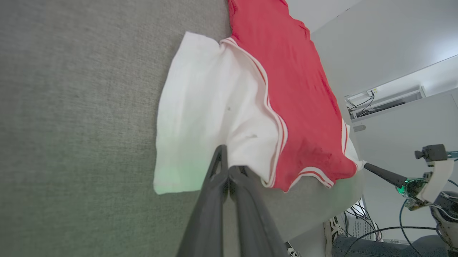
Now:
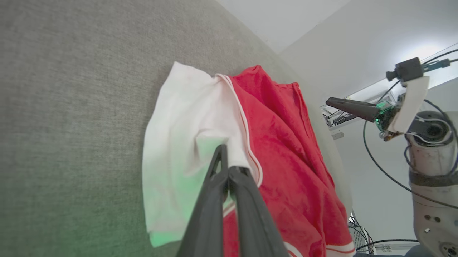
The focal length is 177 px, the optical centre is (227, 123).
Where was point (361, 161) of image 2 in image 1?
[381, 155]
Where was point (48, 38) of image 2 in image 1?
[161, 13]
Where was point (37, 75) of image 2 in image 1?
[158, 37]
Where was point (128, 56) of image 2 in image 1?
[205, 30]
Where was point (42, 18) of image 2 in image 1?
out of view
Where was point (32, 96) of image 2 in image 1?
[157, 50]
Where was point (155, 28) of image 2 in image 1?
[219, 10]
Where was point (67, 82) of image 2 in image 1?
[174, 44]
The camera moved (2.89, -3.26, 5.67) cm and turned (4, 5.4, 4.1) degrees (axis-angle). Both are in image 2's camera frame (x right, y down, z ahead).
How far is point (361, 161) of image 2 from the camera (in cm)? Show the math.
Same point in image 1: (381, 155)
Lens distortion: small
Corrected for the turn = (381, 155) rotated by (-4, -5.4, -4.1) degrees = (358, 155)
Shift in y = 155 - 161 = -6 px, too small to triangulate
Depth by eye ≈ 133.8 cm
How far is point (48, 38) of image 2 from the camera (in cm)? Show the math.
Same point in image 1: (161, 13)
Lens distortion: too large to triangulate
Depth by eye ≈ 10.5 cm
